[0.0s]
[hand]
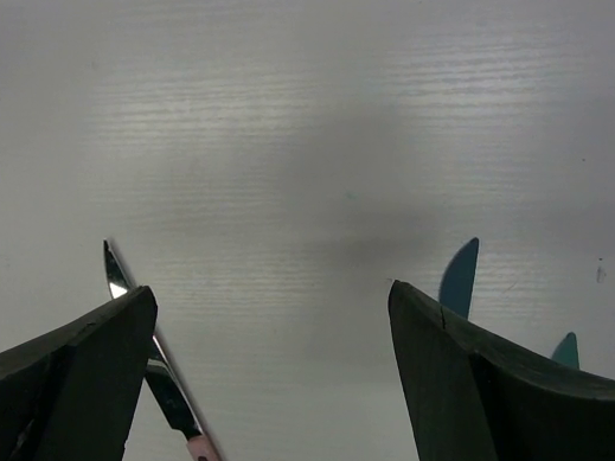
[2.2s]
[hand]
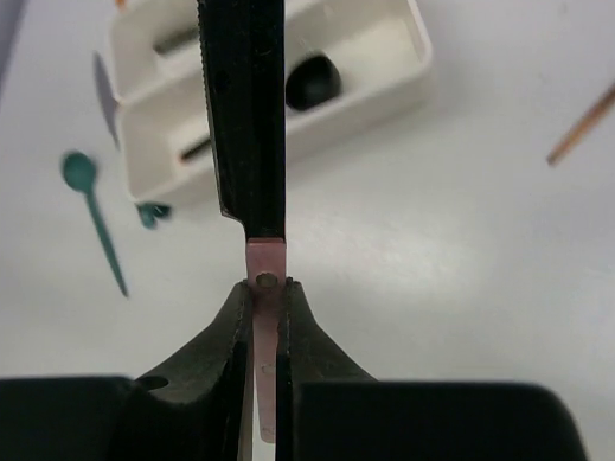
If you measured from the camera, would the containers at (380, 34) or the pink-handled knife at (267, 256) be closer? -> The pink-handled knife.
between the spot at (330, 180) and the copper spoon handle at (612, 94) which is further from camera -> The spot at (330, 180).
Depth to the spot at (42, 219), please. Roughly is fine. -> Roughly 522 mm.
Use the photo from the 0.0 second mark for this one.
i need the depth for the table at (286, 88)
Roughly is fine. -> Roughly 211 mm.
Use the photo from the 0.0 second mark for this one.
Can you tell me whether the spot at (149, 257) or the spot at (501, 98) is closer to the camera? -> The spot at (501, 98).
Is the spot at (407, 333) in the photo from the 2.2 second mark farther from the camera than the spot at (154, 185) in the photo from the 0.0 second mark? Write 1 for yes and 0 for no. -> 1
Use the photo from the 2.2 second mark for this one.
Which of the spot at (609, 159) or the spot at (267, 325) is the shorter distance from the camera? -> The spot at (267, 325).
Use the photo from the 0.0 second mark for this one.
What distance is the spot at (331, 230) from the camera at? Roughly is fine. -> Roughly 223 mm.
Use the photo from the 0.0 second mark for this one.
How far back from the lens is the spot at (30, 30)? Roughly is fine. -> Roughly 222 mm.
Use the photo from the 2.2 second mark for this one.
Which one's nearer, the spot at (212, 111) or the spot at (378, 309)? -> The spot at (212, 111).
